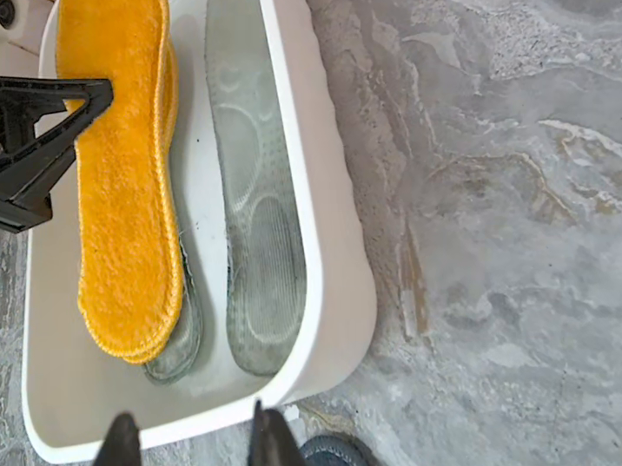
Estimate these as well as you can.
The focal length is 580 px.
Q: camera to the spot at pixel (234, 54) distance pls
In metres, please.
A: 0.392 m
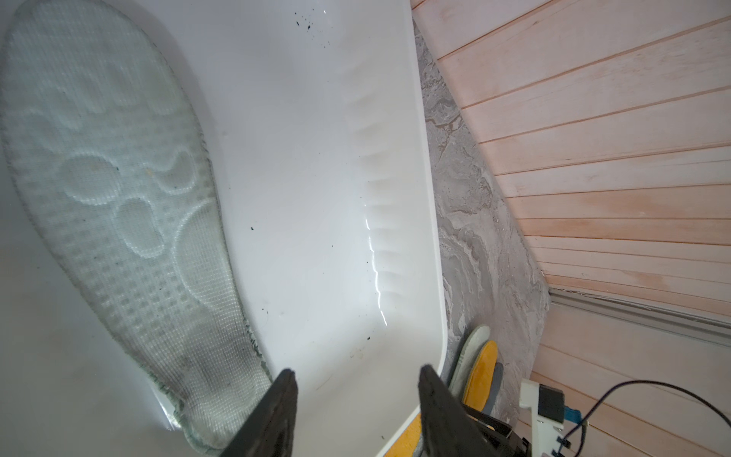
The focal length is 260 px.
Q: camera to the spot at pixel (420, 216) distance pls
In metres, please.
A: 0.216 m
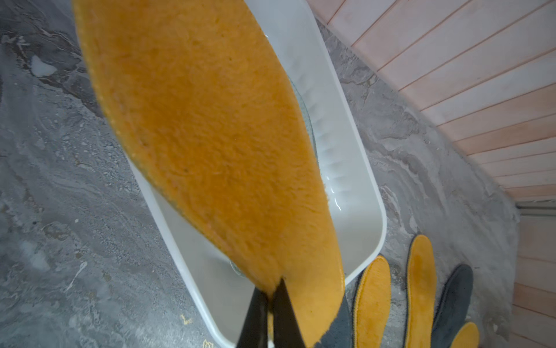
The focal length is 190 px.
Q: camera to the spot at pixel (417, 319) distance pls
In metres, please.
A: 0.350 m
